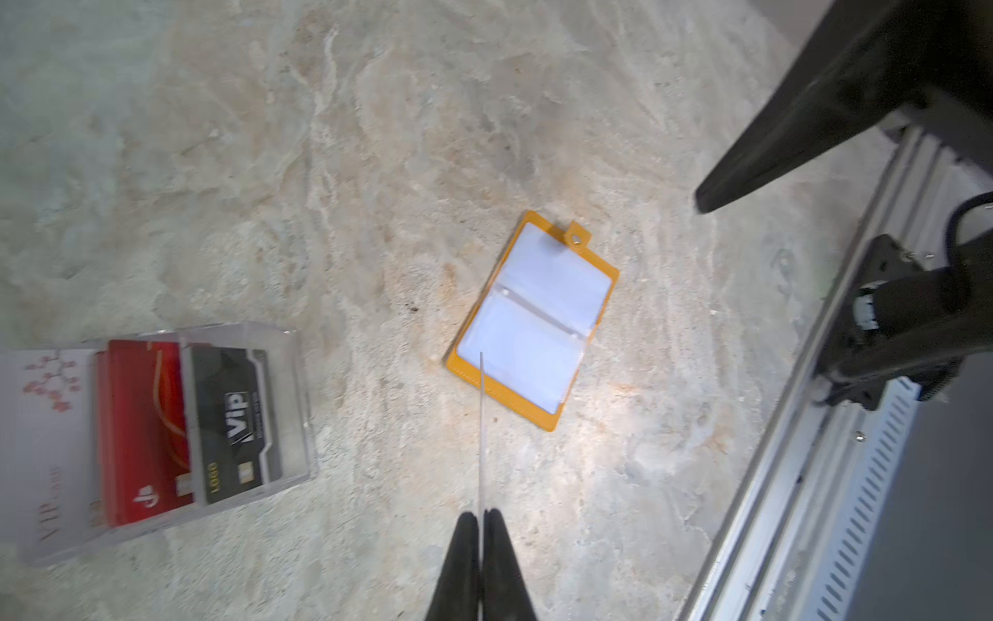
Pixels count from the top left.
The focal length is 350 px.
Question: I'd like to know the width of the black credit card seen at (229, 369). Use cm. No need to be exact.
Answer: approximately 5 centimetres

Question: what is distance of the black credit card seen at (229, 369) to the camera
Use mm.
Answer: approximately 223 millimetres

